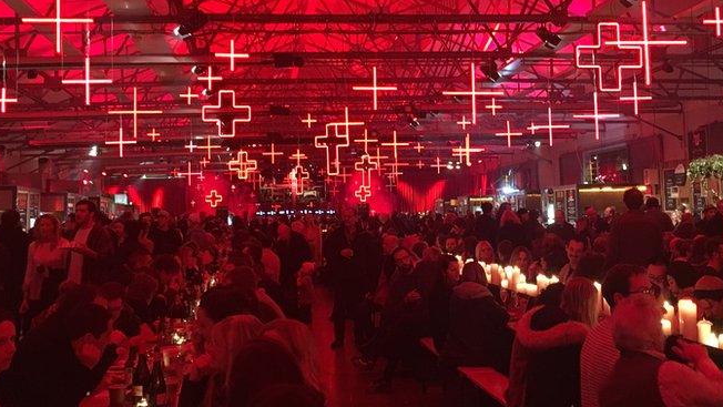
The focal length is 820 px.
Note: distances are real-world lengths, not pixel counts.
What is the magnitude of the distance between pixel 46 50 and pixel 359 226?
7334 millimetres

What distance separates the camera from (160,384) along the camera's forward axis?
13.9 feet

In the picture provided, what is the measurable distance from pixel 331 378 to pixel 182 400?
15.4 ft

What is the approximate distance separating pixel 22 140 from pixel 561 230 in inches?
842

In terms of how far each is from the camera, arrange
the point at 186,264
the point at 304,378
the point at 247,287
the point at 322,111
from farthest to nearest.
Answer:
the point at 322,111, the point at 186,264, the point at 247,287, the point at 304,378

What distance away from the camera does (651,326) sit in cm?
312

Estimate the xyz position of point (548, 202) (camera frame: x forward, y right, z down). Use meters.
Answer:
(20.35, 4.71, -0.03)

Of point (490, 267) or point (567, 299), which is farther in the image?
point (490, 267)

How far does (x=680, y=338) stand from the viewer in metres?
4.17

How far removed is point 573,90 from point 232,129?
9.72 m

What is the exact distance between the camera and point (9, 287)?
28.2 feet

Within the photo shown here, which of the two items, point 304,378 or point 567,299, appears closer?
point 304,378

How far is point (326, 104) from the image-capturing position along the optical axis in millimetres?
21461

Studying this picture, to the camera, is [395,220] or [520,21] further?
[395,220]

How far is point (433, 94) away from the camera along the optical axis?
18231 mm

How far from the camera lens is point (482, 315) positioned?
6.11 meters

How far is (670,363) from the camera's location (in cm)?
303

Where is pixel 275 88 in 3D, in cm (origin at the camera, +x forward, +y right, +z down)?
(2268, -232, -314)

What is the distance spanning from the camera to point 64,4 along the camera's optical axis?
45.4 ft

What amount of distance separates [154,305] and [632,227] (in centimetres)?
397

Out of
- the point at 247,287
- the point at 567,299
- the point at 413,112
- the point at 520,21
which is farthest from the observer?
the point at 413,112

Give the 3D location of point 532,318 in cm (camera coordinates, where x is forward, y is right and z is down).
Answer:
(438, 93, 63)

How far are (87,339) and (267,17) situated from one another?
7571 millimetres
